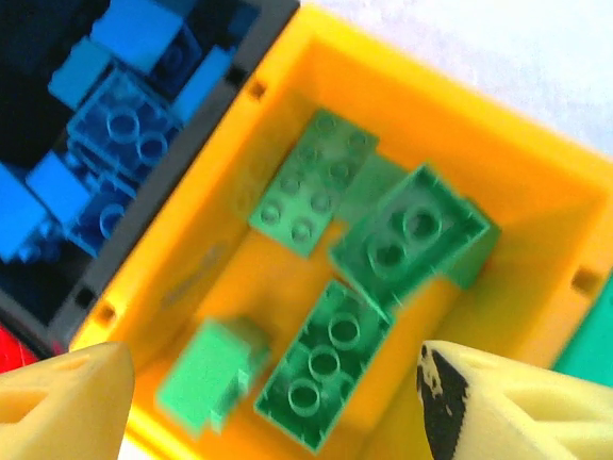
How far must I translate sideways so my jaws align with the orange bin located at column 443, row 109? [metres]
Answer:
It comes to 0.054 m right.
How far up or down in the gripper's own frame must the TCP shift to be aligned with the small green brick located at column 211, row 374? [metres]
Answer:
Go 0.040 m down.
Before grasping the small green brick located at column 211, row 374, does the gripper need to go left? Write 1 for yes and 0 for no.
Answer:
1
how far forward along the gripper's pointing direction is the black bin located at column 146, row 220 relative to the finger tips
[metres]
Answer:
About 0.053 m along the axis.
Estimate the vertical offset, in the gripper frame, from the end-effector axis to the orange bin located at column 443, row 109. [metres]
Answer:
Move 0.042 m up.
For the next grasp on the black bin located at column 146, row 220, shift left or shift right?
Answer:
My answer: left.
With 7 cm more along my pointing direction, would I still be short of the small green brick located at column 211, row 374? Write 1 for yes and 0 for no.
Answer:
0
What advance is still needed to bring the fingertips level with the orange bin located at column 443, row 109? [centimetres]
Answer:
About 6.4 cm along the axis.
